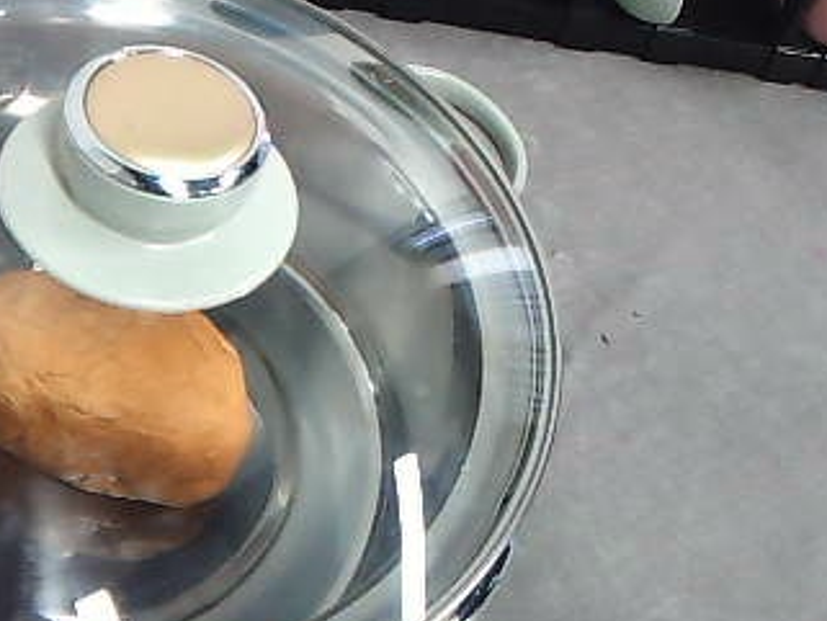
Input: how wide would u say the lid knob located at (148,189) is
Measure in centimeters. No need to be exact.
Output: 6 centimeters wide.
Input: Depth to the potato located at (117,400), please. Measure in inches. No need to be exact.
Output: It's roughly 13 inches from the lens.
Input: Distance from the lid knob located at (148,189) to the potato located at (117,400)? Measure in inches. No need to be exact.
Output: Looks like 4 inches.
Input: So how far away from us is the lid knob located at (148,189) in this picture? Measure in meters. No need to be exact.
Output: Around 0.26 meters.
